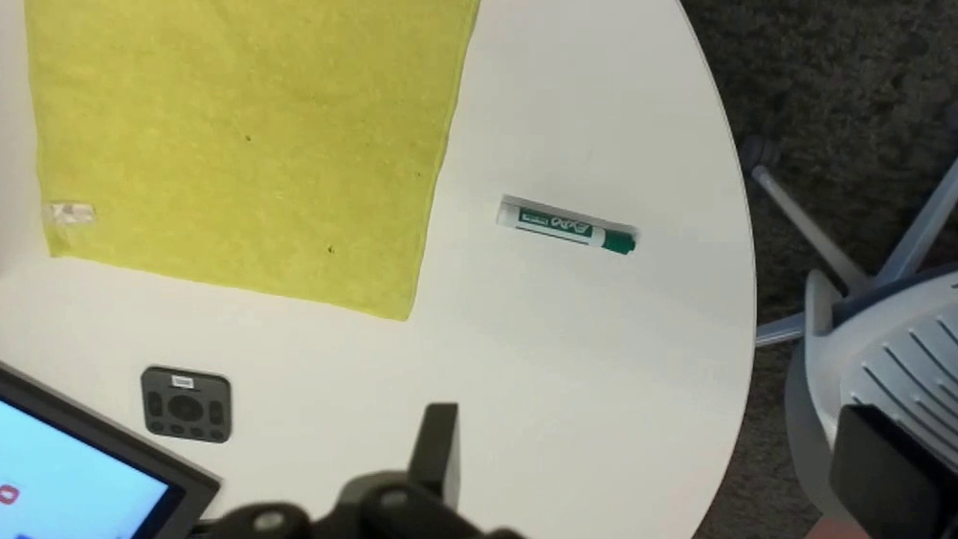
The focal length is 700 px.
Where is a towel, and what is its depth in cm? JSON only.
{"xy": [235, 145], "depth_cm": 56.1}
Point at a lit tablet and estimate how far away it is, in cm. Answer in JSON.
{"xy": [55, 479], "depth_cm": 69.8}
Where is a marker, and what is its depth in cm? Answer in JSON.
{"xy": [567, 227], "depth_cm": 58.4}
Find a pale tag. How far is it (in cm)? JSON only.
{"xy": [73, 213], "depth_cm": 59.1}
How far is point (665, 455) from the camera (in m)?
0.736
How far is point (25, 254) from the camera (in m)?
0.611
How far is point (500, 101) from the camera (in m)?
0.541
